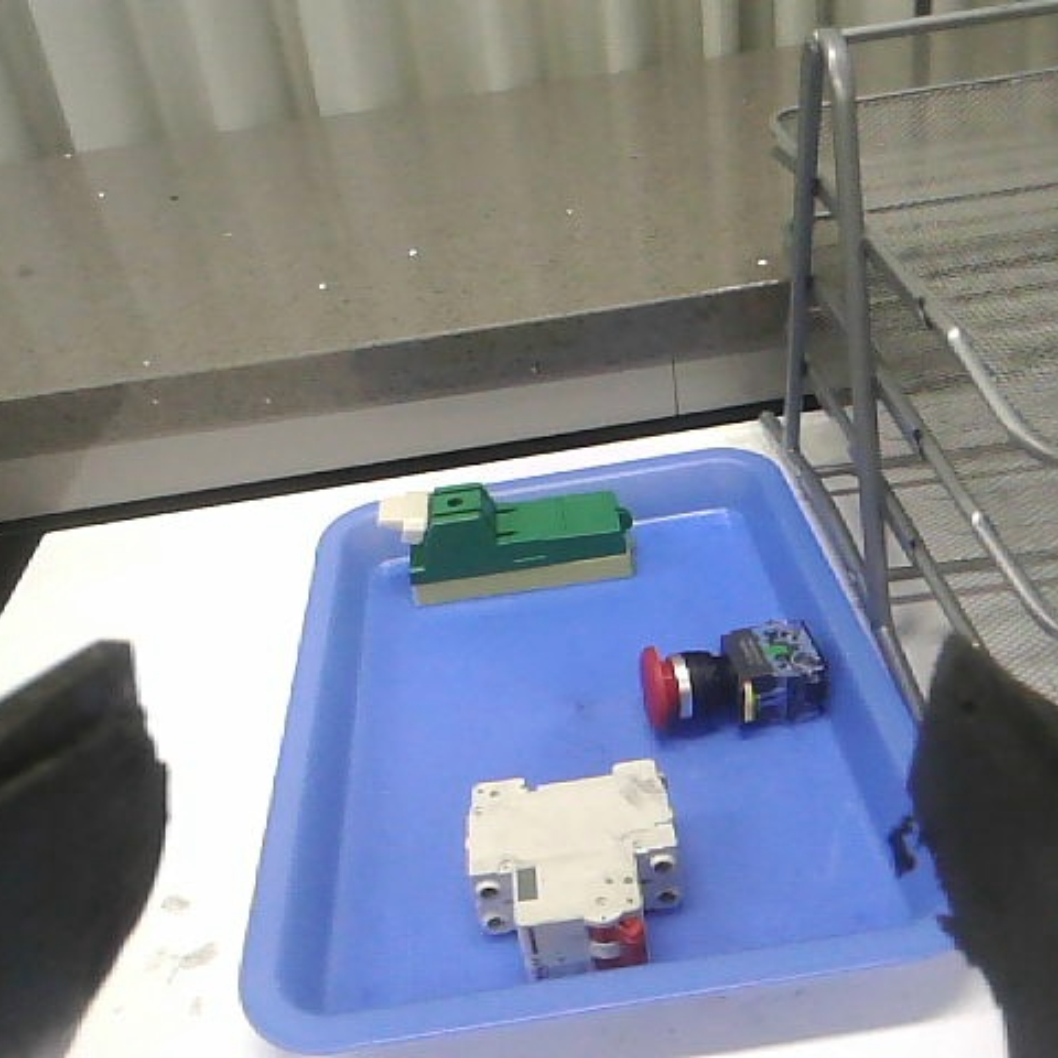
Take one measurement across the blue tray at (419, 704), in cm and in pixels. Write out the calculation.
Real size ~ 25.8 cm
Edge pixels: (275, 792), (897, 692)
Apparent size = sqrt((897 - 275)**2 + (792 - 692)**2) = 630 px
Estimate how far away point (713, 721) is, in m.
0.481
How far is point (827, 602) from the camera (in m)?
0.496
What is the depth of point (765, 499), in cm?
57.7
